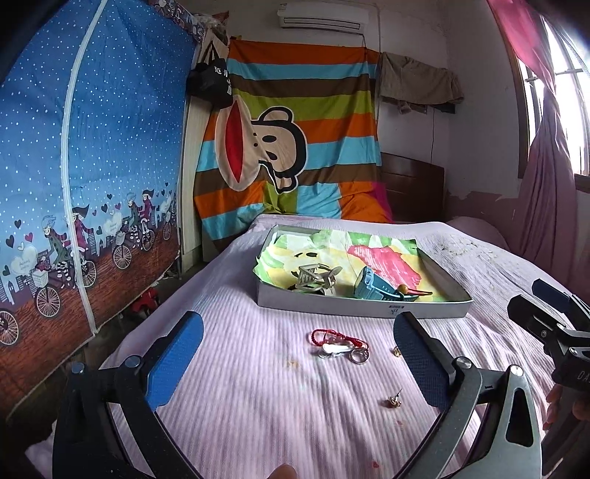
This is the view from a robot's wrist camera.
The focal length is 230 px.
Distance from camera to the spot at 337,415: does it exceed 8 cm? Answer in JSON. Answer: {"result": true}
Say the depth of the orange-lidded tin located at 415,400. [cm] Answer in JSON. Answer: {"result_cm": null}
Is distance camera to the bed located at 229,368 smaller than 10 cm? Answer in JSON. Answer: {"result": false}
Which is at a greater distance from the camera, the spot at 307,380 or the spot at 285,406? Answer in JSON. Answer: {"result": "spot at 307,380"}
